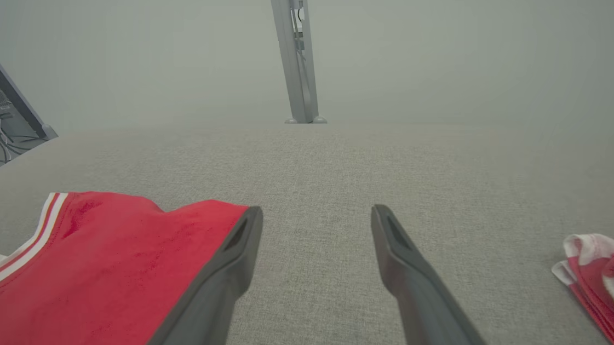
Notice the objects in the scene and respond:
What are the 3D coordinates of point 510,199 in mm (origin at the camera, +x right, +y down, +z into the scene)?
(191, 25, 245)

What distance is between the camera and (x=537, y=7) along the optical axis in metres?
0.476

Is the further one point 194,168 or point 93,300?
point 194,168

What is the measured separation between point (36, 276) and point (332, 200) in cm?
24.7

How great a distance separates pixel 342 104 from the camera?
2.266 feet

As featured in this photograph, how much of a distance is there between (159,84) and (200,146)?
0.504 metres

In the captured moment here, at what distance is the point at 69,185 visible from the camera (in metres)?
0.353

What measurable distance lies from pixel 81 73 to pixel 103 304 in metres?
0.915

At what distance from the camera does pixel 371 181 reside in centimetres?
28.3

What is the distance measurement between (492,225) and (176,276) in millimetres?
257

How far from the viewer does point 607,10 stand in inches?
17.51

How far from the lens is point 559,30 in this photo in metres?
0.484

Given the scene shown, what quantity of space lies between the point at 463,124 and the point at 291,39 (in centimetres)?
44.6

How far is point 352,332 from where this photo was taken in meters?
0.168

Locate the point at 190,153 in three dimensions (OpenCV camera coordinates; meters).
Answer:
(-0.162, -0.027, 0.380)

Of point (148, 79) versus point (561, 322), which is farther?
point (148, 79)

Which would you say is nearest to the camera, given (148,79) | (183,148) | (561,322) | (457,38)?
(561,322)

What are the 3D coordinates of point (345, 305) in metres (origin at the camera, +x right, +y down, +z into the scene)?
(0.027, 0.092, 0.181)

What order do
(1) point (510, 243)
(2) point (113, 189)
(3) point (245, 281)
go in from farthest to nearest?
(2) point (113, 189) → (1) point (510, 243) → (3) point (245, 281)

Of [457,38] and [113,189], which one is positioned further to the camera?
[457,38]

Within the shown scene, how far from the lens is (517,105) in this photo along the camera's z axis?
57.8 centimetres

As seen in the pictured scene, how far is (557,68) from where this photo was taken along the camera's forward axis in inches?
20.41

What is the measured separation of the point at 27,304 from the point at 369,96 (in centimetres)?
65.2
